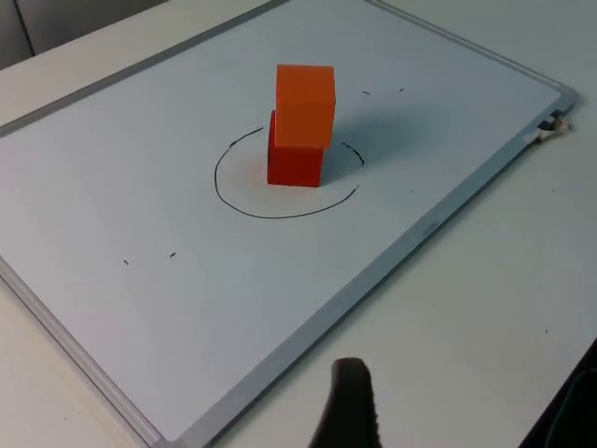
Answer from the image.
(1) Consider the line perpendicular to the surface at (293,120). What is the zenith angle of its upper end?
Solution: ~87 degrees
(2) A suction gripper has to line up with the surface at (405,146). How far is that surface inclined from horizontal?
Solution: ~1 degree
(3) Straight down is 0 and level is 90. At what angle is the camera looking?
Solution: ~42 degrees
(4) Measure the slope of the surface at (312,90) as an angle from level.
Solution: ~4 degrees
